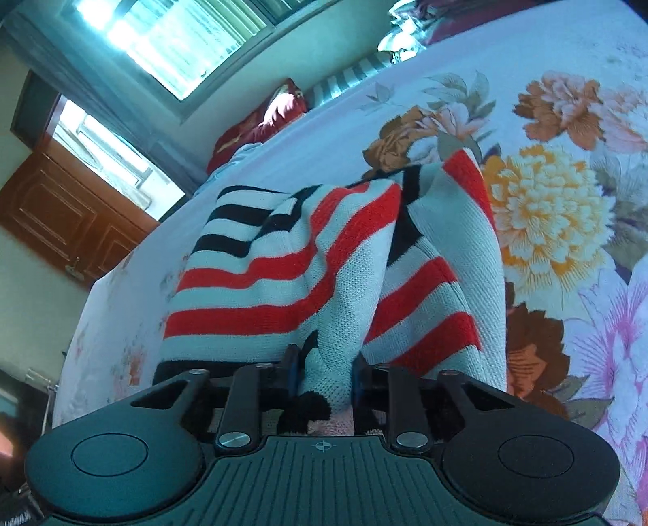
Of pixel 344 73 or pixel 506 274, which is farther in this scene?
pixel 344 73

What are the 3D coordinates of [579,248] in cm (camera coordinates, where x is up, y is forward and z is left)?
(1.8, 12.1, -14.3)

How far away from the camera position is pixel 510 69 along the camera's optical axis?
0.693 feet

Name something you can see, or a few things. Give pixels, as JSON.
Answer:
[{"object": "chunky knit sweater", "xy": [332, 259]}]

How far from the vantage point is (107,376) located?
1.492 feet

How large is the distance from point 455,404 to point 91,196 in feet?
9.71

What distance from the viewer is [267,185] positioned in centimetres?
38.8

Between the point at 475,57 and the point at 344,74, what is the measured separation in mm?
1358

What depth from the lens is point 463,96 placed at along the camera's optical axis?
9.40 inches

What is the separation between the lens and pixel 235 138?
1.51 meters

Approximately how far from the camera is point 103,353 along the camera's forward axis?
20.48 inches

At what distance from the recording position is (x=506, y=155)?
0.18m

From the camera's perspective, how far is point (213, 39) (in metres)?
1.34

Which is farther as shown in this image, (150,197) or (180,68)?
(150,197)

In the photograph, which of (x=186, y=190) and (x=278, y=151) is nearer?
(x=278, y=151)

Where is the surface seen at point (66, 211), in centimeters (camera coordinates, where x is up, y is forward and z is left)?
(57.0, 179.8, 213.1)

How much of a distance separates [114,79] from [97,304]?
1.67m

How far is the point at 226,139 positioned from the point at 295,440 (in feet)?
6.08
